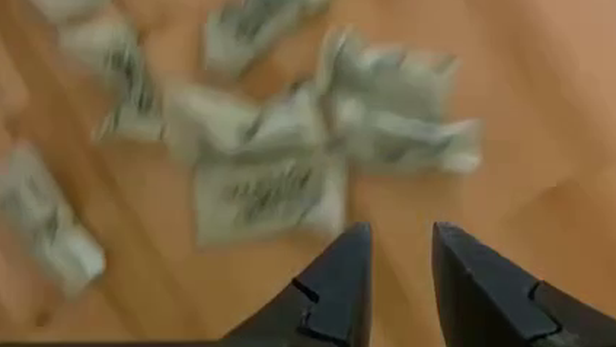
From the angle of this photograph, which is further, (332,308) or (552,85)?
(552,85)

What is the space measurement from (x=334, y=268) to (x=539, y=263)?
0.420ft

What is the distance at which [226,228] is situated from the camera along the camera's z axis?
0.599 feet

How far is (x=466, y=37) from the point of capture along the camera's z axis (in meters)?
0.181

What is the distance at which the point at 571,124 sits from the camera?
0.577 feet

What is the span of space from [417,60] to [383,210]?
60 millimetres

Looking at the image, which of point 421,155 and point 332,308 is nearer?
point 332,308

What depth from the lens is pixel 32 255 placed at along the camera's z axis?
18.7 centimetres

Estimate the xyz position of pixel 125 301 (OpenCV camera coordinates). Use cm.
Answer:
(-6.6, 4.7, 18.4)

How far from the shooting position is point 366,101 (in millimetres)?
183

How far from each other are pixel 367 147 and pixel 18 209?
0.430ft

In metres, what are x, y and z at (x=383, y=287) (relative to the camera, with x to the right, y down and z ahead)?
(0.029, 0.043, 0.178)

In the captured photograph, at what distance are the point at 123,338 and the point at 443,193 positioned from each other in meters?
0.130

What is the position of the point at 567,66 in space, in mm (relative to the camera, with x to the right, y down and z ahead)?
(104, -43, 177)

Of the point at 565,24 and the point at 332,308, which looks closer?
the point at 332,308

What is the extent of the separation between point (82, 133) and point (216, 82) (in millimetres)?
53

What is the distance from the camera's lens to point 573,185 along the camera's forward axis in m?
0.174

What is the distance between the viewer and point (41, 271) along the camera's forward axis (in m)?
0.186

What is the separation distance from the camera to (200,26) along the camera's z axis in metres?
0.188

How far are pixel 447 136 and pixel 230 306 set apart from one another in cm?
10.4

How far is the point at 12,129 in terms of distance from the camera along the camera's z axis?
19.0 centimetres
